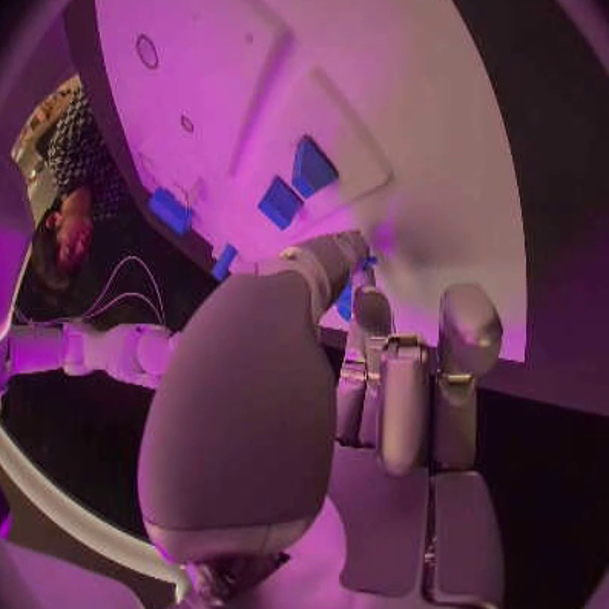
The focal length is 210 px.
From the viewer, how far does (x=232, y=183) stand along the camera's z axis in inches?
6.43

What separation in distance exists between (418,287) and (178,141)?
214 millimetres

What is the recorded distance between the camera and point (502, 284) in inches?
3.45

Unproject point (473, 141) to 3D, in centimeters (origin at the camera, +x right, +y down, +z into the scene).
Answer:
(6.2, -5.1, 5.5)

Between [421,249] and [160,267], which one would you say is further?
[160,267]

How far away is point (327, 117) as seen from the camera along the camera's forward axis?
7.6cm

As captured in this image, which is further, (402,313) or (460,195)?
(402,313)

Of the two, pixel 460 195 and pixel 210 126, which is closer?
pixel 460 195

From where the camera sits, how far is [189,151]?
15.0 cm

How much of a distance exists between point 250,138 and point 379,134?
79 millimetres

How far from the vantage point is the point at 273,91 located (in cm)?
8.3

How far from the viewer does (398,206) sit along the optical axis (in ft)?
0.327

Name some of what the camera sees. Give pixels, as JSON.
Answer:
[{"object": "white task board", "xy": [408, 92]}]

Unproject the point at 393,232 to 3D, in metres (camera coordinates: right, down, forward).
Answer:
(0.052, -0.035, 0.116)

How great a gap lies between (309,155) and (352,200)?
0.030 m

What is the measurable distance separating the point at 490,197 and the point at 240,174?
0.521 feet

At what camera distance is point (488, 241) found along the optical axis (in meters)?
0.078

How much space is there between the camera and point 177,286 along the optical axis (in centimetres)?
72.0
